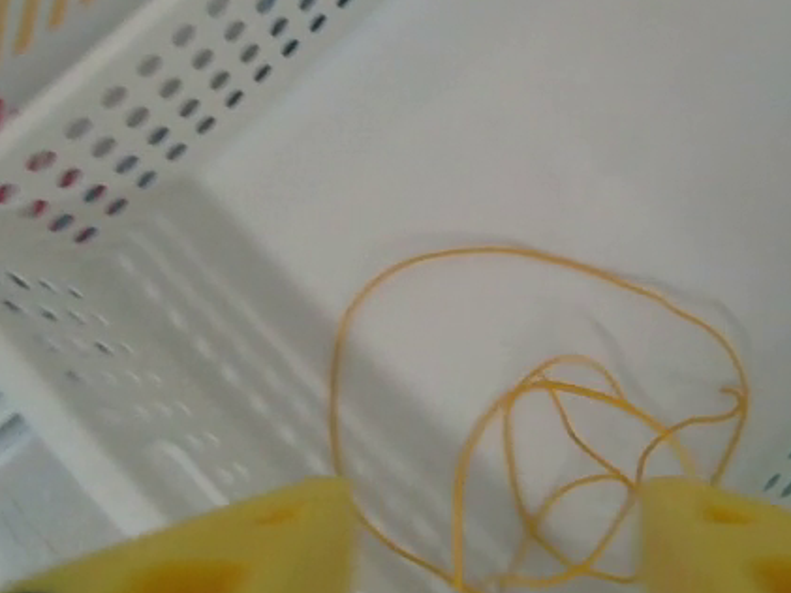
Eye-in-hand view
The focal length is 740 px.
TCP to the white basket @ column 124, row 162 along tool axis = 0.178m
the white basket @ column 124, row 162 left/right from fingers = left: 0.130m
